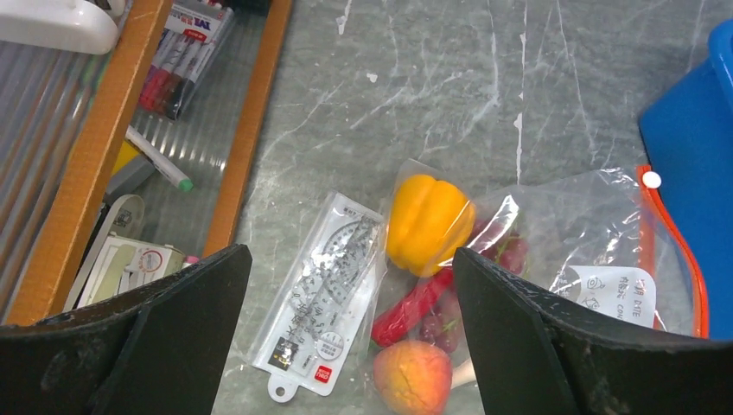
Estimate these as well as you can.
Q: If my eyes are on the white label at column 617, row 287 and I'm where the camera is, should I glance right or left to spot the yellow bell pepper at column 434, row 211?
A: Left.
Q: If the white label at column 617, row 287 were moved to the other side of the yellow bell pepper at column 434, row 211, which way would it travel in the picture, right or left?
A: Left.
